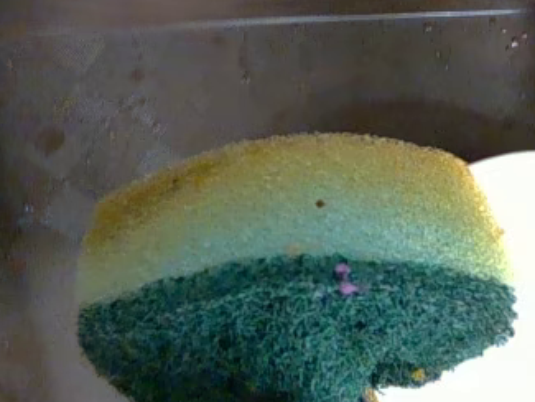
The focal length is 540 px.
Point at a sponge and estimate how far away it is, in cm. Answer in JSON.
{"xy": [292, 267], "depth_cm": 6.1}
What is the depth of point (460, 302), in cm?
6.8
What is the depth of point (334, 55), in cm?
16.7
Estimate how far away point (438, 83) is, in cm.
18.2
